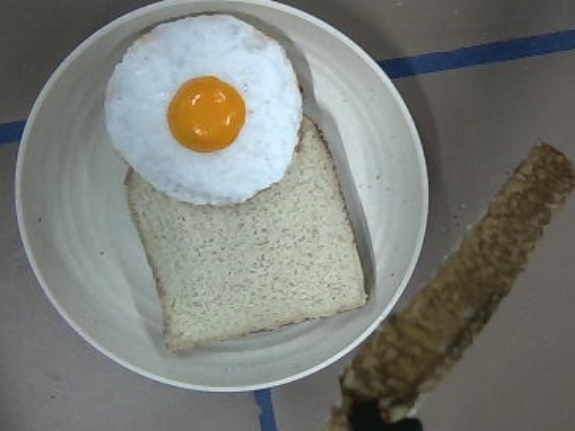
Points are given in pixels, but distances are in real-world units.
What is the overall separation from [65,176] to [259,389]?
15.5 cm

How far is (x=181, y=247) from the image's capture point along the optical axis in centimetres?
36.9

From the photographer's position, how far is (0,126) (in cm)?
37.4

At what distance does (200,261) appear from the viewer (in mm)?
371

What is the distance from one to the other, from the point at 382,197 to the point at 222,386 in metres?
0.13

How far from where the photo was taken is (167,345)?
1.245 ft

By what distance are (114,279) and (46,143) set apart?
7.8cm

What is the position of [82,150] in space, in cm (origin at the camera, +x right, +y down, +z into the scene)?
(-10.1, -3.2, 36.6)

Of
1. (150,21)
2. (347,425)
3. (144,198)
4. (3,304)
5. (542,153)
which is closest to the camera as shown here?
(347,425)

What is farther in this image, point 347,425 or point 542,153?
point 542,153

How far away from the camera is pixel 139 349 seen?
1.253ft

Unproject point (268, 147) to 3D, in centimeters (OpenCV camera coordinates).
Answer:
(-0.9, -3.3, 34.9)

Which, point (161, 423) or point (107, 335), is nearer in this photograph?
point (107, 335)

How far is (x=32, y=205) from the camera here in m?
0.36

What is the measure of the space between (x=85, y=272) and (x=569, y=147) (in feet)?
0.85

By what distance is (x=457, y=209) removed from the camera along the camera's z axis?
0.39 meters

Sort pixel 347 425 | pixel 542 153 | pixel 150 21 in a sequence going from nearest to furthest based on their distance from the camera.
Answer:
pixel 347 425 < pixel 542 153 < pixel 150 21

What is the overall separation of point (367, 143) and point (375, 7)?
68 mm

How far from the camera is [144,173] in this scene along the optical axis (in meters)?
0.35

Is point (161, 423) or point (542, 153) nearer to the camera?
point (542, 153)

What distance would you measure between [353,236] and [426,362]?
20.5 cm

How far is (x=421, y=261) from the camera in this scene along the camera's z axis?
0.39 meters

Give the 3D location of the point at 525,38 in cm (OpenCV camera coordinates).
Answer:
(12.1, -9.0, 36.4)
